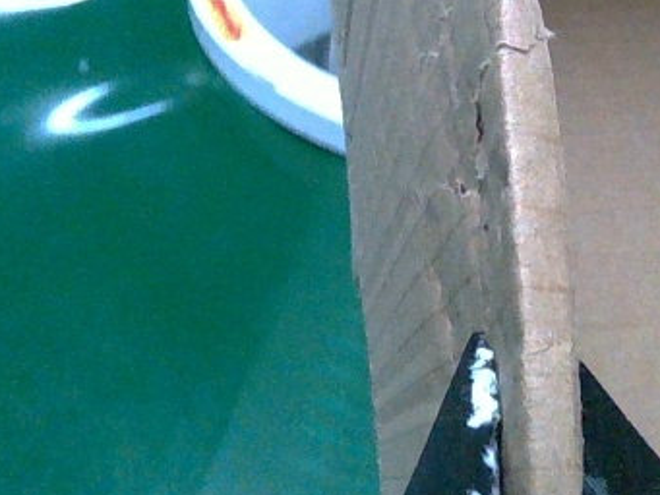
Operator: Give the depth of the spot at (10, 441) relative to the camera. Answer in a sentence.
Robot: The distance from the camera to the spot at (10, 441) comes out to 0.489 m.
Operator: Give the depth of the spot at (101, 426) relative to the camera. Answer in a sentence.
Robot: The distance from the camera to the spot at (101, 426) comes out to 0.488 m.
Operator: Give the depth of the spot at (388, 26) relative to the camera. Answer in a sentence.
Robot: The distance from the camera to the spot at (388, 26) comes out to 0.149 m.
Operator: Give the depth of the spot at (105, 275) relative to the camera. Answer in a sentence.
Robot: The distance from the camera to the spot at (105, 275) comes out to 0.547 m.
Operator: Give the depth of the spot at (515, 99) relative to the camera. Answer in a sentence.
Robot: The distance from the camera to the spot at (515, 99) comes out to 0.080 m.
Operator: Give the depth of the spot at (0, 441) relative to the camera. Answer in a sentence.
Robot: The distance from the camera to the spot at (0, 441) comes out to 0.489 m.
